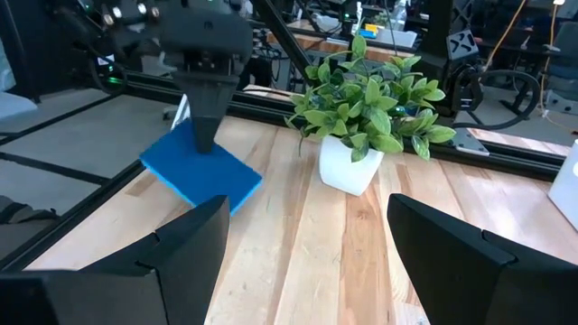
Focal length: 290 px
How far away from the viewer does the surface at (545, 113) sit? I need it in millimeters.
3467
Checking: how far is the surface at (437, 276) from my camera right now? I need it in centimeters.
7.8
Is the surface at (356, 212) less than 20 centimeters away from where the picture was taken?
no
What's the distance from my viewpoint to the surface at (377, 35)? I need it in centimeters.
156.1
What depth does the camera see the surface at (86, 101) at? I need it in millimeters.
2367
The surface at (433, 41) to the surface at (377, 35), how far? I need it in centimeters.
129.9
